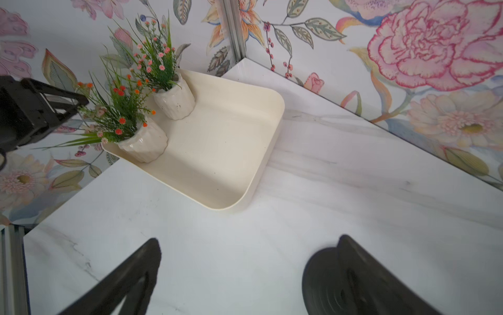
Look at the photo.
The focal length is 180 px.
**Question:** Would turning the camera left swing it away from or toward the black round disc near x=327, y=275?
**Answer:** Away from.

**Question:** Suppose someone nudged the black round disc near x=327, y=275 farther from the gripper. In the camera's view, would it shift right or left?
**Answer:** Right.

